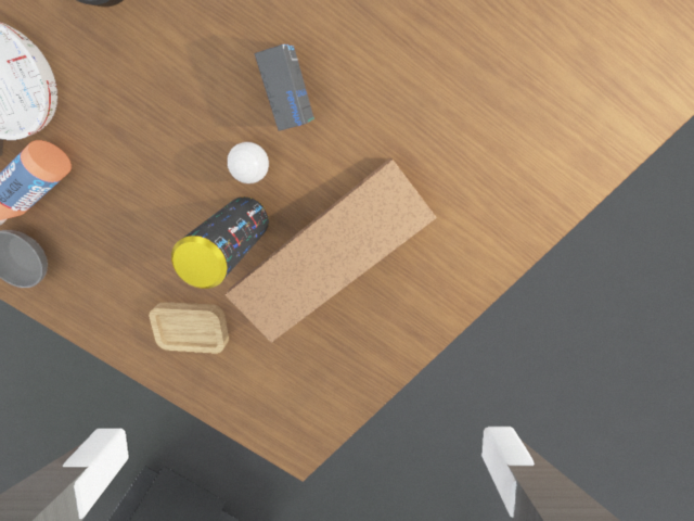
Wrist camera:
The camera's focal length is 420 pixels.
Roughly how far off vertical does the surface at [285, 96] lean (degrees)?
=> 90 degrees
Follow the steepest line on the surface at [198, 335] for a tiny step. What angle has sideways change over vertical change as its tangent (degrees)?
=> 90 degrees
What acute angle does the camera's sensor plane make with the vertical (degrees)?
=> 64 degrees
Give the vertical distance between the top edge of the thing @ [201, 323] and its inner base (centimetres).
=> 0.8cm
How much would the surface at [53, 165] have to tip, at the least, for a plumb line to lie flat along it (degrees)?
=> 0 degrees
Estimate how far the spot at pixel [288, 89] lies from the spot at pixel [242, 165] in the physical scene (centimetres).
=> 9.0cm
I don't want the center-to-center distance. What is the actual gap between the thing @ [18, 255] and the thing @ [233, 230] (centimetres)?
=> 25.3cm
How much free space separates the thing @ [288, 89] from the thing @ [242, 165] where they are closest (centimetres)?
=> 3.4cm
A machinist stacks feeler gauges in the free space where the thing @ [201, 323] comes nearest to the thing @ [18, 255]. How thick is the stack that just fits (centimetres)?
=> 14.3cm
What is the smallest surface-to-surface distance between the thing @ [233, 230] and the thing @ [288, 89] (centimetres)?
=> 9.3cm
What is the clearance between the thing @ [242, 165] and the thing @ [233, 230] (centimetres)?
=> 2.3cm
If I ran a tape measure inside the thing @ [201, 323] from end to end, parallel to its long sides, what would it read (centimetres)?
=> 8.2cm
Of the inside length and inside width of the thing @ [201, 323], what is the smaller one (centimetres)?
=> 4.9cm
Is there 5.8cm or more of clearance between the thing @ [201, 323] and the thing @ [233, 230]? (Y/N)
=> Y
